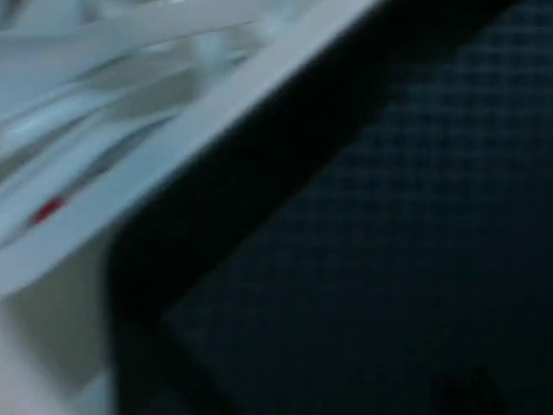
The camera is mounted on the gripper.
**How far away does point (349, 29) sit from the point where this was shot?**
29.0 centimeters.

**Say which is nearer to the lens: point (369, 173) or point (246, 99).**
Point (246, 99).

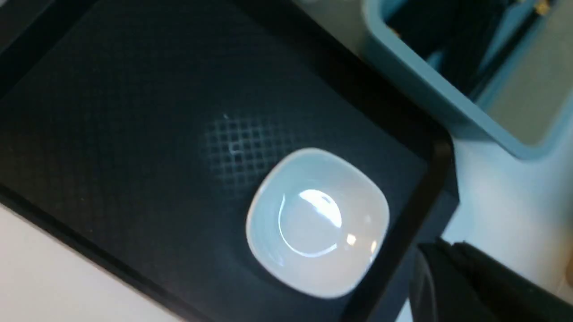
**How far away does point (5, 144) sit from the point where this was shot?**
34.5 centimeters.

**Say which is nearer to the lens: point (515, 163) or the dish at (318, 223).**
The dish at (318, 223).

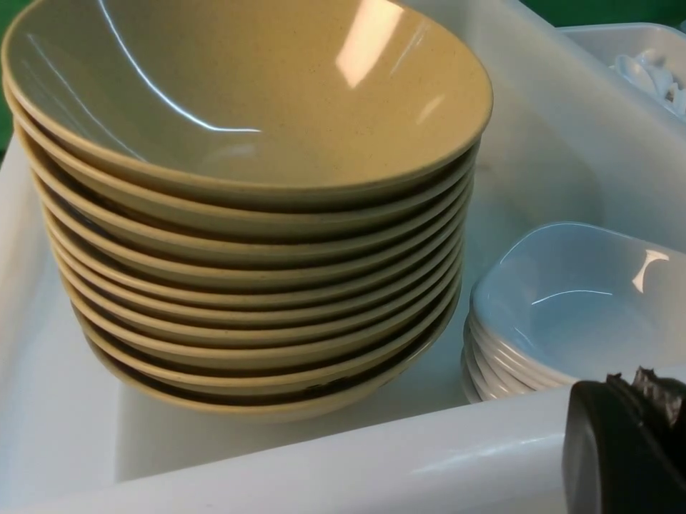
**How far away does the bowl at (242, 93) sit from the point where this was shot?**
37.4 centimeters.

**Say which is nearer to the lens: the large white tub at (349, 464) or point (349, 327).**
The large white tub at (349, 464).

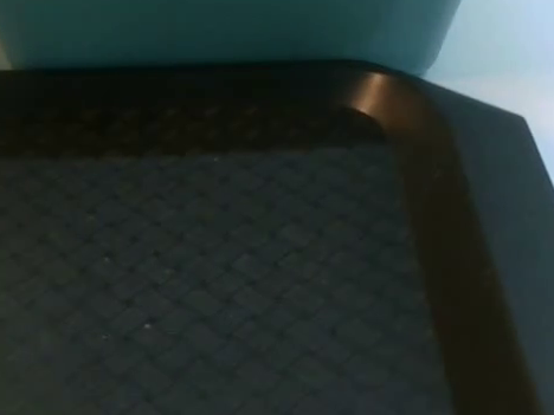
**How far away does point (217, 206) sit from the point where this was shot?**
35.5 centimeters.

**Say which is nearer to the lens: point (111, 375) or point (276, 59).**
Point (111, 375).

